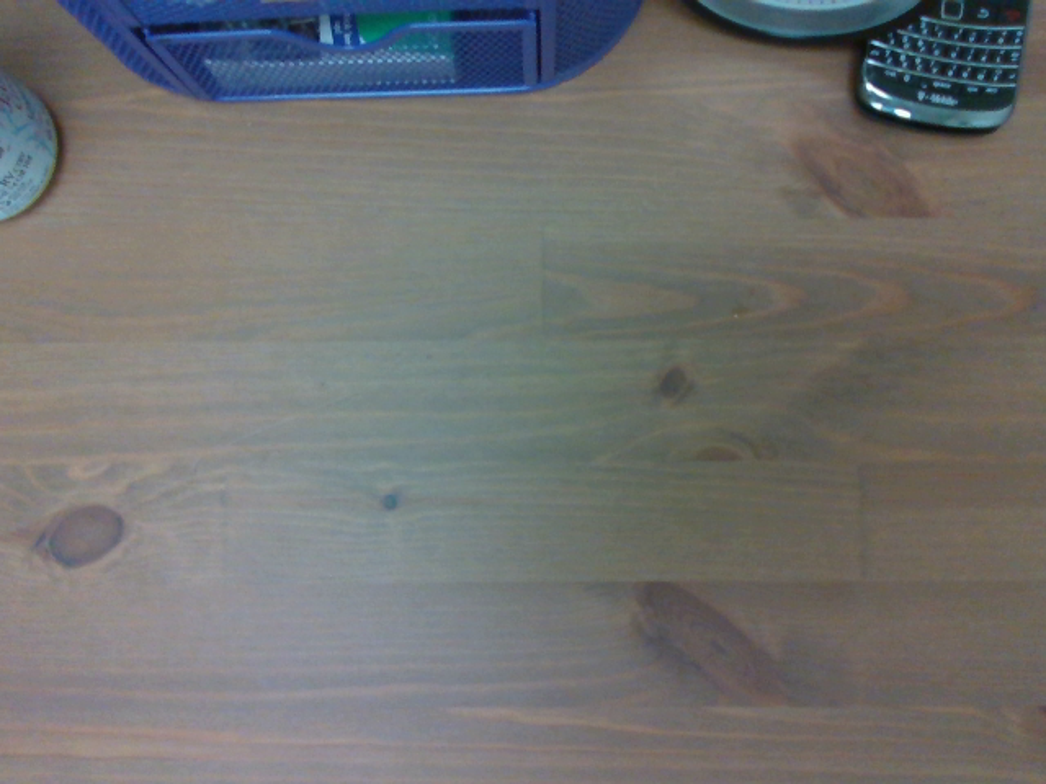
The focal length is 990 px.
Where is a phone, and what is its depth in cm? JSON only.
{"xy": [953, 64], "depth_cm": 36.8}
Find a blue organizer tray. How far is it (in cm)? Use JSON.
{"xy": [378, 49], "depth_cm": 35.2}
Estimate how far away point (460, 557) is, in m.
0.369
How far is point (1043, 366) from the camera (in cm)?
37.3
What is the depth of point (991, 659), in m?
0.364
